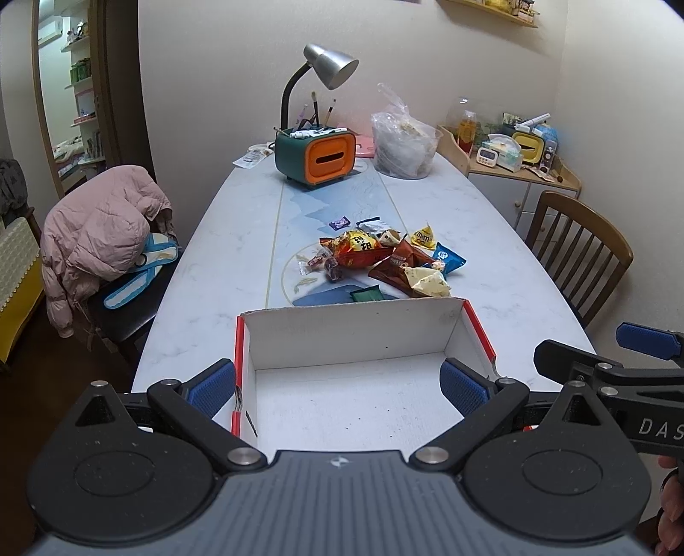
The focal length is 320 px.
The spot at (406, 427) appears at a camera distance of 364 mm.
In this image, the depth of the spot at (141, 73) is roughly 933 mm.
The spot at (358, 335) appears at a camera distance of 405 mm.
The 3D distance between the spot at (102, 375) and the spot at (358, 335) comes to 1385 mm.
The estimated depth of the spot at (102, 375) from the camera is 1145 mm.
The estimated depth of the spot at (303, 174) from the camera is 799 mm.
Of the spot at (488, 396) and the spot at (154, 217), the one farther from the camera is the spot at (154, 217).
